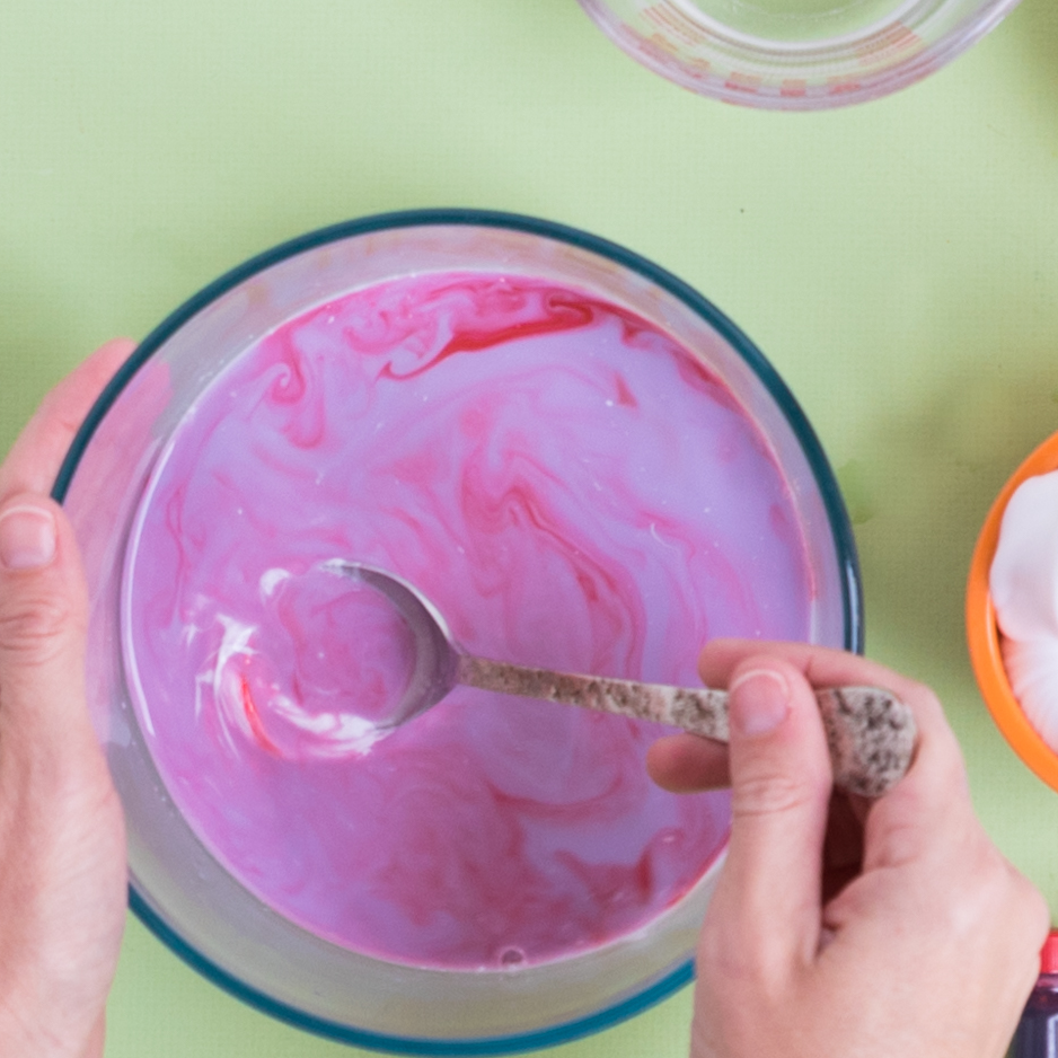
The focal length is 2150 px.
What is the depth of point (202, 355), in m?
0.536
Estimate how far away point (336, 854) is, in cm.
55.1
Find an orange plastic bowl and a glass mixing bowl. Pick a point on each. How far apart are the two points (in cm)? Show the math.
Orange plastic bowl: at (996, 679), depth ≈ 52.6 cm
Glass mixing bowl: at (150, 812), depth ≈ 55.3 cm
Offset in the image plane ≈ 21.6 cm
Depth offset = 55.3 - 52.6 = 2.7 cm
Total distance = √(offset in the image plane² + depth offset²) = √(21.6² + 2.7²) = 21.8 cm
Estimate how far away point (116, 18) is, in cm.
56.4
